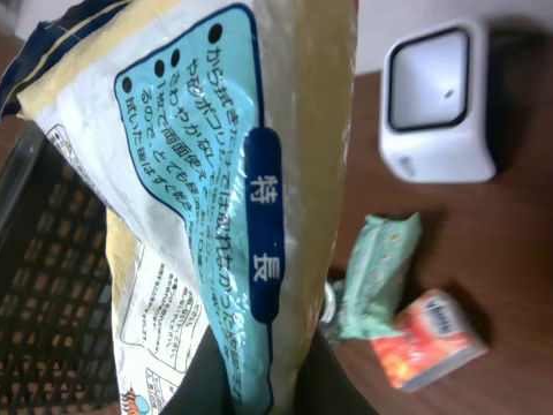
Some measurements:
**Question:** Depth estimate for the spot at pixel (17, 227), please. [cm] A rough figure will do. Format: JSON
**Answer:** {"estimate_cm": 41}

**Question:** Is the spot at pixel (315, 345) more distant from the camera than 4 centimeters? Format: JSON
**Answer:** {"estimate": true}

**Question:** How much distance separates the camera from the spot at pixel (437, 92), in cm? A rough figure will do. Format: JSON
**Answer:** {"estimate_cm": 32}

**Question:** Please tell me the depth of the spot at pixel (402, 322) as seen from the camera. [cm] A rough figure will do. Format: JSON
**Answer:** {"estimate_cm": 31}

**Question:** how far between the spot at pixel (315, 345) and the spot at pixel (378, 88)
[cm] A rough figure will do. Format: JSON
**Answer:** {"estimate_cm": 44}

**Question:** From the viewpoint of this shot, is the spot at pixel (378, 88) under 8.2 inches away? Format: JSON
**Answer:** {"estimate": false}

